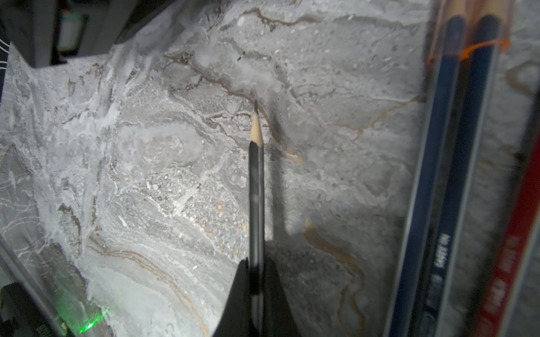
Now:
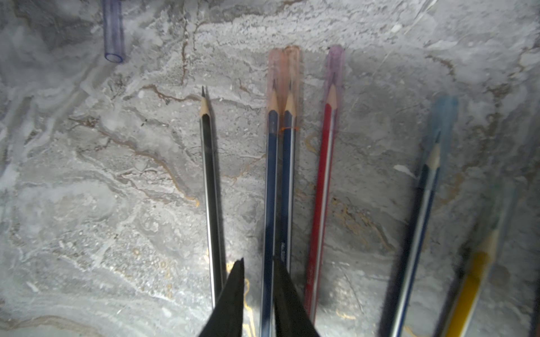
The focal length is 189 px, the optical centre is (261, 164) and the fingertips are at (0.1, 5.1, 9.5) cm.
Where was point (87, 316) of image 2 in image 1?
[165, 262]
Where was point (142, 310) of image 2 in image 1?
[219, 272]
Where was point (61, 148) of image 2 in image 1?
[155, 87]
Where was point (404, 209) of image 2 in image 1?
out of view
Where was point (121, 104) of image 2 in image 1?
[218, 35]
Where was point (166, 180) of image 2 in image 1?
[261, 126]
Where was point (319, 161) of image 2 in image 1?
[534, 110]
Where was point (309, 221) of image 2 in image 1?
[496, 211]
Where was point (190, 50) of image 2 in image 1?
out of view
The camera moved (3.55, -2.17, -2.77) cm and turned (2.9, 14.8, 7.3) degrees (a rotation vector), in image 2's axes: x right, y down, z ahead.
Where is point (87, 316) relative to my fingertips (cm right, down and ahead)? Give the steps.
In image 1: (165, 262)
Lens distortion: small
Corrected for the turn = (165, 262) rotated by (-2.9, -14.8, -7.3) degrees = (106, 312)
Parallax in x = 106 − 87 = 19 px
Pixels from centre = 106 − 261 = -155 px
Depth = (focal length × move right − pixels from centre × move ahead) ÷ parallax = (189 × 3.55 − (-155) × (-2.77)) ÷ 19 = (670.95 − 429.35) ÷ 19 = 241.6 ÷ 19 = 12.7 cm
Right of the camera ≈ -11.7 cm
Down from the camera ≈ 9.6 cm
Offset = (right, down, depth) − fingertips = (-11.7, 9.6, 12.7) − (0.1, 5.1, 9.5) = (-11.8, 4.5, 3.2) cm
Would closing now pinch that exact spot? no
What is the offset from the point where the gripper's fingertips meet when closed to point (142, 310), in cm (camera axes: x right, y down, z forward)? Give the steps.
In image 1: (219, 272)
Lens distortion: small
Corrected for the turn = (219, 272) rotated by (-2.9, -14.8, -7.3) degrees = (178, 304)
Parallax in x = 178 − 142 = 36 px
Pixels from centre = 178 − 261 = -83 px
Depth = (focal length × move right − pixels from centre × move ahead) ÷ parallax = (189 × 3.55 − (-83) × (-2.77)) ÷ 36 = (670.95 − 229.91) ÷ 36 = 441.04 ÷ 36 = 12.3 cm
Right of the camera ≈ -7.8 cm
Down from the camera ≈ 8.9 cm
Offset = (right, down, depth) − fingertips = (-7.8, 8.9, 12.3) − (0.1, 5.1, 9.5) = (-7.9, 3.8, 2.8) cm
Would closing now pinch that exact spot? no
